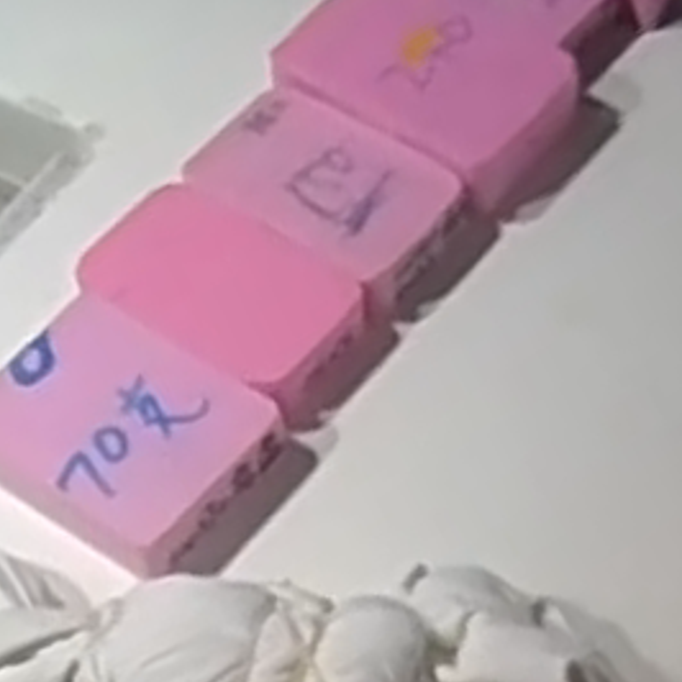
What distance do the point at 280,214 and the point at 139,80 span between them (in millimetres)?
91

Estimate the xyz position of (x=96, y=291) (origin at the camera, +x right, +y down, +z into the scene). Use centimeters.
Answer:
(-6.5, -1.3, 45.3)

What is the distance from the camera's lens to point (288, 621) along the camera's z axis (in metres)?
0.36

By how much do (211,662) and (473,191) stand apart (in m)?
0.18

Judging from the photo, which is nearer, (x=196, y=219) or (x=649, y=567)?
(x=649, y=567)

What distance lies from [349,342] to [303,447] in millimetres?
33

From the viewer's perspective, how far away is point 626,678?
1.294 ft

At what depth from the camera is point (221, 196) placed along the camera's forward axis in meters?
0.47

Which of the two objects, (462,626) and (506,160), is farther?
(506,160)

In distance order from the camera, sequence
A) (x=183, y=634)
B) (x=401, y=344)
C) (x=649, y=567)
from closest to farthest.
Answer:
(x=183, y=634) → (x=649, y=567) → (x=401, y=344)

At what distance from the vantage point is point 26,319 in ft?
1.54

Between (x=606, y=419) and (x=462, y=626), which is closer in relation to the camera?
(x=462, y=626)

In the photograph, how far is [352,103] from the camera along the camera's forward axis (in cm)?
48.7

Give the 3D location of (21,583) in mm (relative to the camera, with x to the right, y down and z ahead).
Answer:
(-76, 58, 401)

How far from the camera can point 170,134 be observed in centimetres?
51.0

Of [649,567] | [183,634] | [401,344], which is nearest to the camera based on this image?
[183,634]

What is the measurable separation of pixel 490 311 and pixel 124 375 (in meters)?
0.10

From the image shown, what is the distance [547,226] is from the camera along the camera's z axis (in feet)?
1.59

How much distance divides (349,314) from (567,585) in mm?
94

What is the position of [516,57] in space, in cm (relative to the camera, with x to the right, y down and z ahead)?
(5.1, -8.2, 49.7)

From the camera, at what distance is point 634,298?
0.46m

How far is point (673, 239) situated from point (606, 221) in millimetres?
20

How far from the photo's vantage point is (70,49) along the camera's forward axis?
54.6cm
